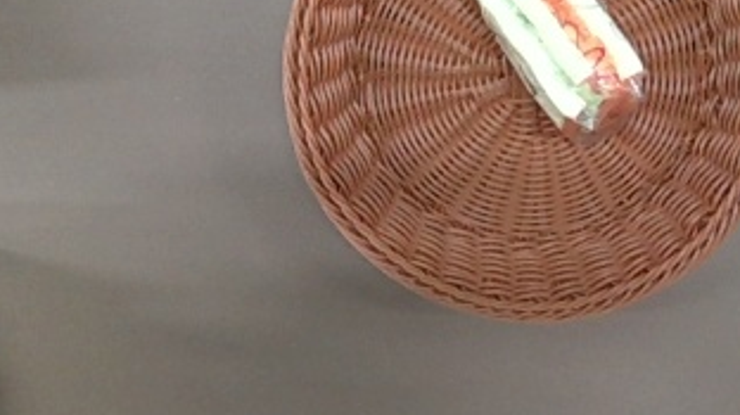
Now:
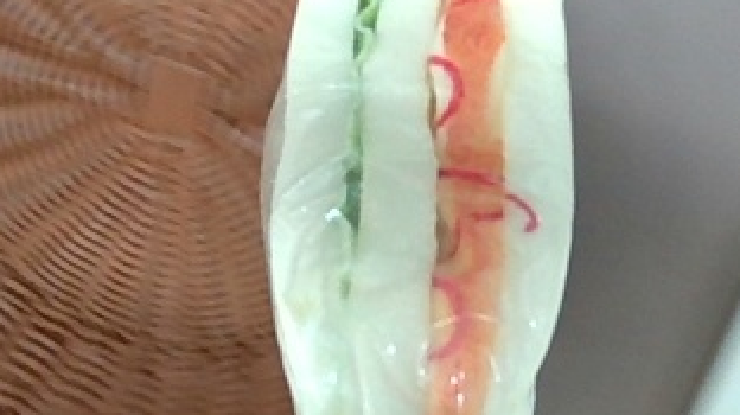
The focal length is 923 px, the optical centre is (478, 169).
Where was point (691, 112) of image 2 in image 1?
out of view
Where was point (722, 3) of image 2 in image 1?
out of view
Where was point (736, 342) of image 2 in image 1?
out of view
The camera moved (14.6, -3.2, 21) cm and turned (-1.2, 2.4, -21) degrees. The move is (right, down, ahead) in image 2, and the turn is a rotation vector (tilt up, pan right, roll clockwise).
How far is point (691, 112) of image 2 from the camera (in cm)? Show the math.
Same point in image 1: out of view, so can't triangulate
Estimated depth ~ 36.4 cm
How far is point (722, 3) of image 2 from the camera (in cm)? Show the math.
Same point in image 1: out of view, so can't triangulate
Estimated depth ~ 35.4 cm
